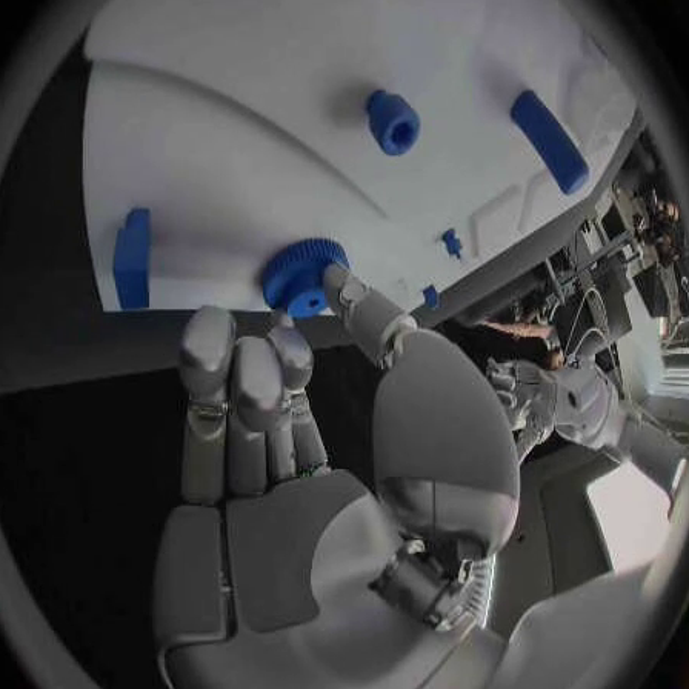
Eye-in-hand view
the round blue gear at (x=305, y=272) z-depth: 12.4 cm
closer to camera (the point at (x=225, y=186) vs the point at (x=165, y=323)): The point at (x=225, y=186)
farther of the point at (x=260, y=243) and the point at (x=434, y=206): The point at (x=434, y=206)
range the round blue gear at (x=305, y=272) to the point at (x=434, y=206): 9.3 cm
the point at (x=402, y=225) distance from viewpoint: 13.3 cm
